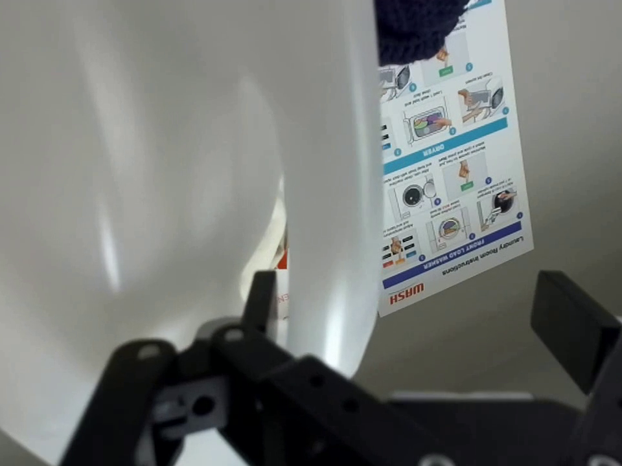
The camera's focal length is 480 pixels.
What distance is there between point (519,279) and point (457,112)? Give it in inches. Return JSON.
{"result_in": 17.3}

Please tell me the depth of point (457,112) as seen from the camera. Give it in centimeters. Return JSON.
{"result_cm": 93.0}

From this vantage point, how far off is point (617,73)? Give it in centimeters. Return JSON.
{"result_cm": 101.2}

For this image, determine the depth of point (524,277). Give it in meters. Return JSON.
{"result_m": 1.115}

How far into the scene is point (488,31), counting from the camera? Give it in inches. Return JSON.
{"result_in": 35.1}

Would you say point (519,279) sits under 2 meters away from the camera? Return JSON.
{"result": true}

